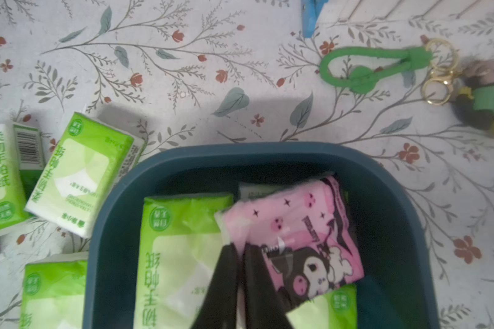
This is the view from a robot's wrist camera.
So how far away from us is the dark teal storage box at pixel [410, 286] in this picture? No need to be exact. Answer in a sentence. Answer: The scene depth at the dark teal storage box at pixel [410, 286] is 10 cm.
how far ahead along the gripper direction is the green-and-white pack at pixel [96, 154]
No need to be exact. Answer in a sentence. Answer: Depth-wise, along the approach, the green-and-white pack at pixel [96, 154] lies in front of the fingers by 7 cm.
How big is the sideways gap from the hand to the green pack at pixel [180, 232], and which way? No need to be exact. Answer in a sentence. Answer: With respect to the gripper tips, the lateral displacement of the green pack at pixel [180, 232] is 3 cm to the left.
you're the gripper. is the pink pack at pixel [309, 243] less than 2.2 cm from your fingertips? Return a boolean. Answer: False
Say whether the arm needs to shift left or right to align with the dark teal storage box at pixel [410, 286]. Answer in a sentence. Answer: Relative to my fingers, the dark teal storage box at pixel [410, 286] is on my right.
